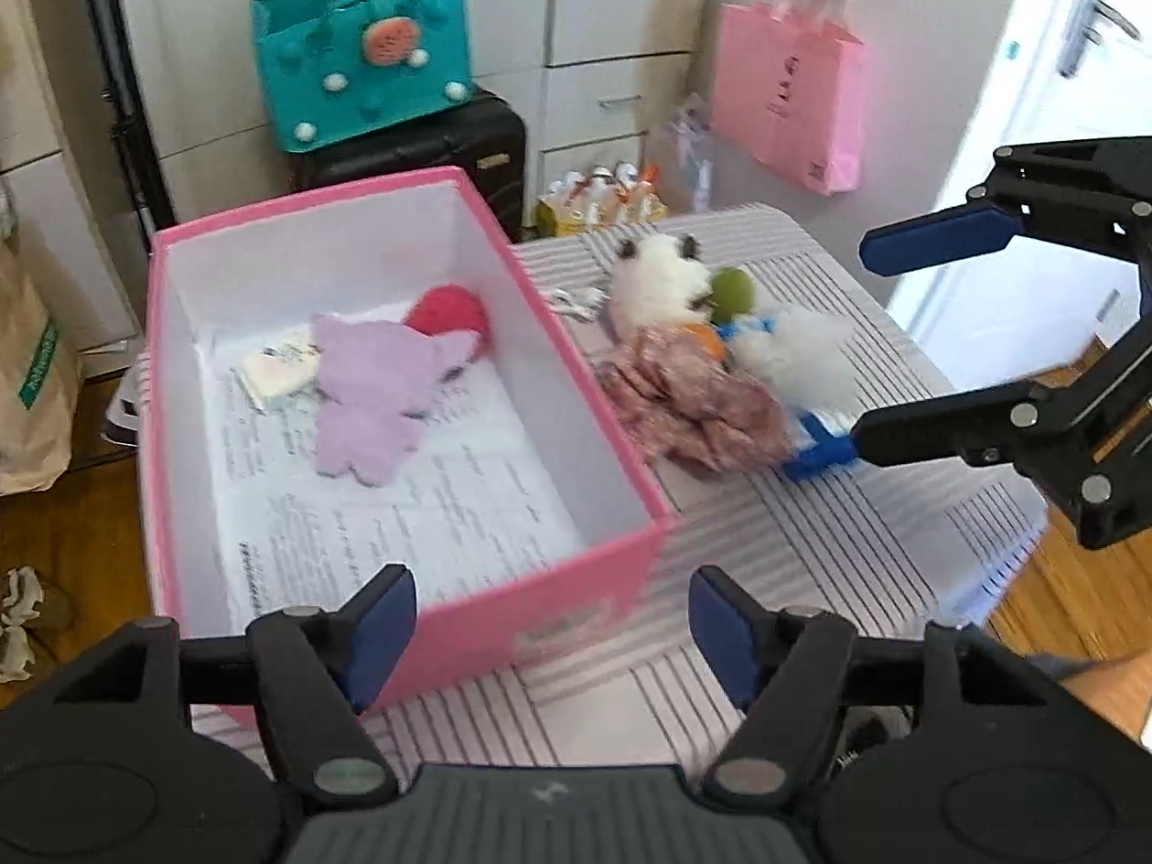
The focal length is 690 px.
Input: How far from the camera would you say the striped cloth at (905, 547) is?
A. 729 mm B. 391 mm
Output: B.
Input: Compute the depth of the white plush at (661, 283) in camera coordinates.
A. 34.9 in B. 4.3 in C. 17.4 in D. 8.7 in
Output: C.
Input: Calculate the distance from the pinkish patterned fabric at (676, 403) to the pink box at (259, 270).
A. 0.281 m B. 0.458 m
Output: A.
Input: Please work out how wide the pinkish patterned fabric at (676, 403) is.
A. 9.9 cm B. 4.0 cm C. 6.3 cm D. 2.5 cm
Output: C.
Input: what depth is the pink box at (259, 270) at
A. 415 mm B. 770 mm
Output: A.
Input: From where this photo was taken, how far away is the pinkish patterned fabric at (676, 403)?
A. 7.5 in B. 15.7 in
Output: B.
